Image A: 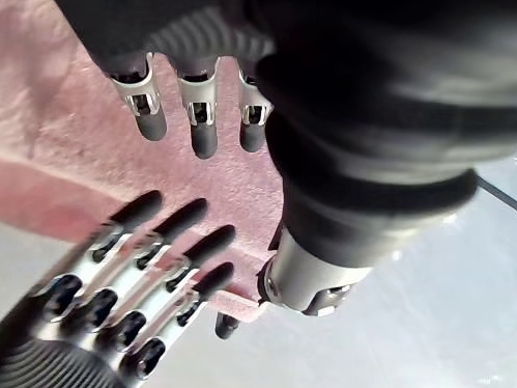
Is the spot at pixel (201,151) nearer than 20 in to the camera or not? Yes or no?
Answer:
yes
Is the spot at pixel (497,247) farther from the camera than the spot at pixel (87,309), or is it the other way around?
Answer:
the spot at pixel (497,247)
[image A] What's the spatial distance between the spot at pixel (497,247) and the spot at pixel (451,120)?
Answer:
14 in
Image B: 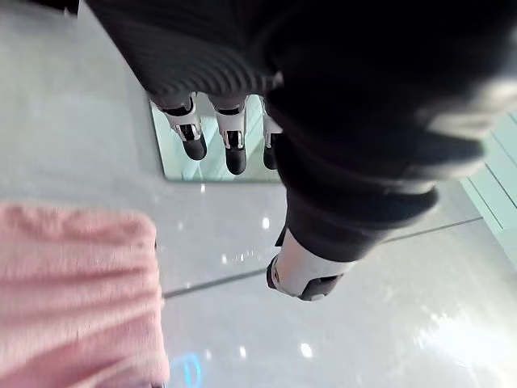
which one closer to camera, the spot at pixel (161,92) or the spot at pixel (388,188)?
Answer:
the spot at pixel (388,188)
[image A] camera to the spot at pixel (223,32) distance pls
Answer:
3 in
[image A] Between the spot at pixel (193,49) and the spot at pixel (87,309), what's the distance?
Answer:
4 in
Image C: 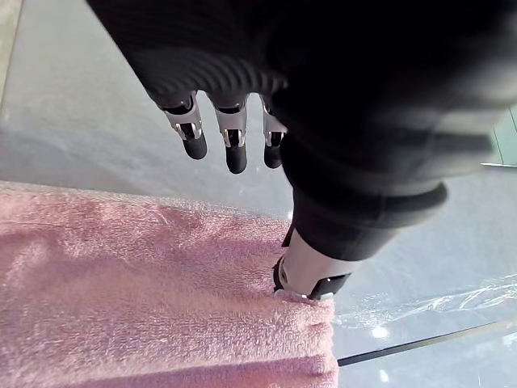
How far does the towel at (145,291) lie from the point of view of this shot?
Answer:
6 in
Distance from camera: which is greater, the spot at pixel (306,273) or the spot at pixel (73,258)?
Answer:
the spot at pixel (73,258)
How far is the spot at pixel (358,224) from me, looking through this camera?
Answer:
3 in
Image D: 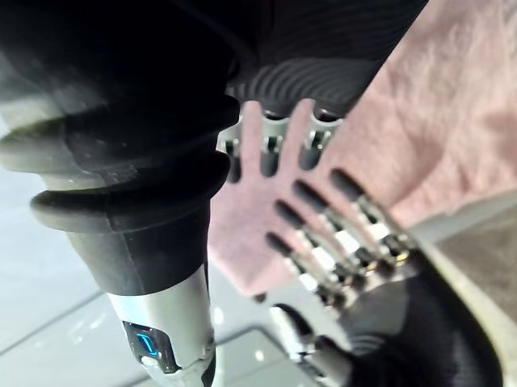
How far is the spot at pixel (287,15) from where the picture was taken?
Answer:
2 in
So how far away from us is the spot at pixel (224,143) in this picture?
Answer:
6 in
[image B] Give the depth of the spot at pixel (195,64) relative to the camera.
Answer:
3 in
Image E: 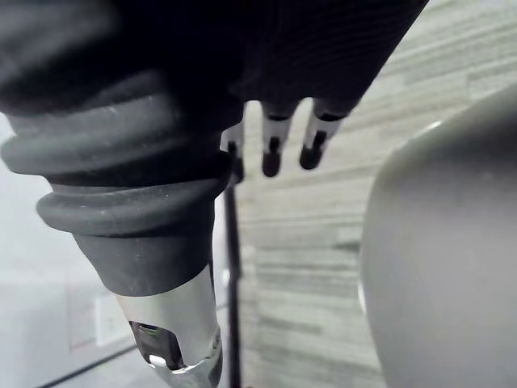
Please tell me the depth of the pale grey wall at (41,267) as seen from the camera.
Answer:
14 in
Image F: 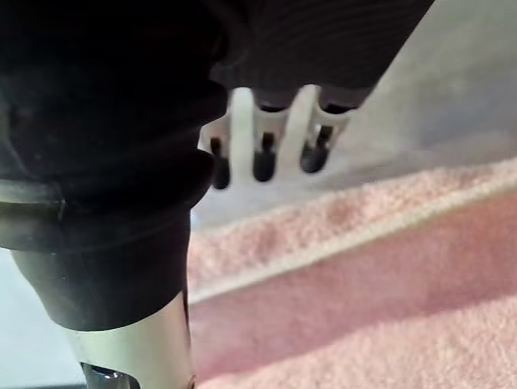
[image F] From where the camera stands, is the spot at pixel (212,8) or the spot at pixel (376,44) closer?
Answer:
the spot at pixel (212,8)
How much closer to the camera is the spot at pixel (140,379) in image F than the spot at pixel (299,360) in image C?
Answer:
3 in
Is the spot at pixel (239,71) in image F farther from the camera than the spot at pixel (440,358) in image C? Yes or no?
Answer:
no
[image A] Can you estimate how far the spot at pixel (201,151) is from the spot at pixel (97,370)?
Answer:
5 in
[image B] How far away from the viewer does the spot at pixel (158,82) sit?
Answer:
3 in
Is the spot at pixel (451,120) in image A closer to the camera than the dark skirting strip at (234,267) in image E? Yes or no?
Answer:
yes
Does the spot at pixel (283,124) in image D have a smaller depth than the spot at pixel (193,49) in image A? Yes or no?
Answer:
no
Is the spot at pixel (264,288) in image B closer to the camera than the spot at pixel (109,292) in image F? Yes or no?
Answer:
no
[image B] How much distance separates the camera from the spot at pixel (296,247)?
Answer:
4 in
